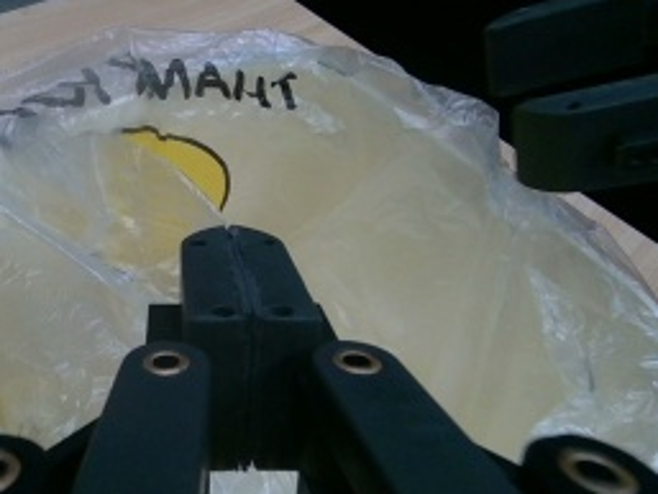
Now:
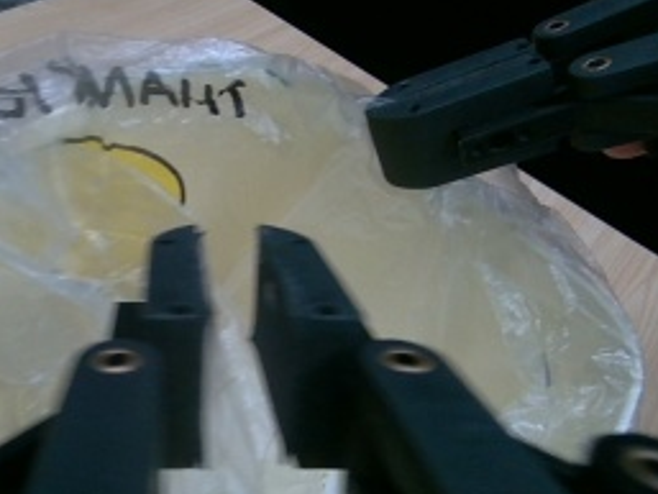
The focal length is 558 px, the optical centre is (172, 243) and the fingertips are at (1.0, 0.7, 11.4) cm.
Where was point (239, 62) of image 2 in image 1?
[293, 54]
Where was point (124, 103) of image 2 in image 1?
[181, 95]
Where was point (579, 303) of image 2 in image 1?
[625, 309]
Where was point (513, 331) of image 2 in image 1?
[556, 335]
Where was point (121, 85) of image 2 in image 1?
[179, 77]
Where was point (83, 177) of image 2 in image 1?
[120, 165]
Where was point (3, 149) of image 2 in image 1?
[52, 137]
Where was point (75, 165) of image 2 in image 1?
[112, 153]
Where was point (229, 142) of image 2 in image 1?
[280, 134]
